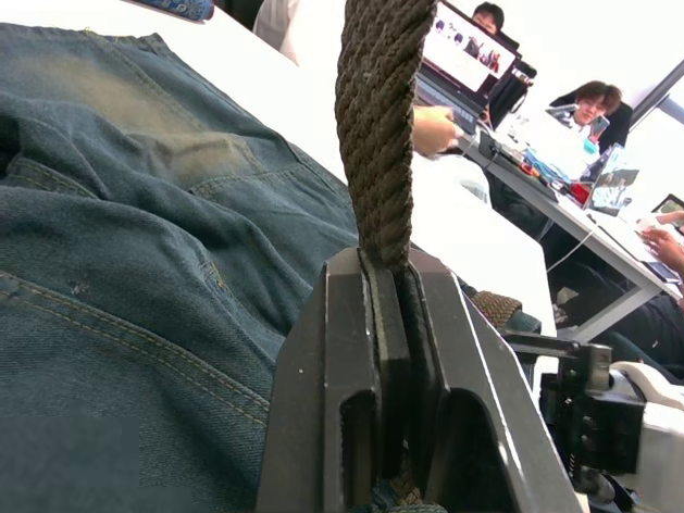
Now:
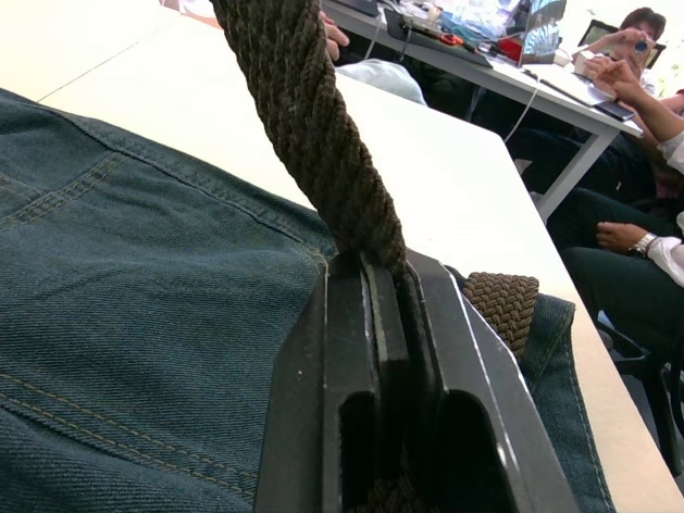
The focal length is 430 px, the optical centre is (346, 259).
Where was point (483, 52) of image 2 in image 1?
[554, 188]
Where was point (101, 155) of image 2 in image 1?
[295, 164]
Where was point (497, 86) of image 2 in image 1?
[559, 218]
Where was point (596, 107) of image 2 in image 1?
[644, 263]
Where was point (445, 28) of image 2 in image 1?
[527, 160]
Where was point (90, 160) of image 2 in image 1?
[289, 164]
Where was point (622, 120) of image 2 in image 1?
[665, 281]
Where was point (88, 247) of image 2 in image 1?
[290, 203]
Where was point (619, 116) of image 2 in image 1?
[663, 277]
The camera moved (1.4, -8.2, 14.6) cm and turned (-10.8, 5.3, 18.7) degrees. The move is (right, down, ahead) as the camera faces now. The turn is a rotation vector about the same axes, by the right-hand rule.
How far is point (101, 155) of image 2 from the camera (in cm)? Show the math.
Same point in image 1: (295, 164)
Lens distortion: small
Without the rotation = (295, 164) rotated by (10.8, -5.3, -18.7) degrees = (206, 103)
Parallax in x = 206 − 101 = 105 px
Pixels from centre = 206 − 346 = -140 px
Depth = (focal length × move right − pixels from centre × move ahead) / parallax = (430 × 1.4 − (-140) × 14.6) / 105 = (602 − (-2044)) / 105 = 2646 / 105 = 25.2 cm
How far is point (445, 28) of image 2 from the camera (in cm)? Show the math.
Same point in image 1: (527, 160)
Lens distortion: small
Without the rotation = (527, 160) rotated by (10.8, -5.3, -18.7) degrees = (438, 25)
Parallax in x = 438 − 445 = -7 px, too small to triangulate
Depth by eye ≈ 121.9 cm
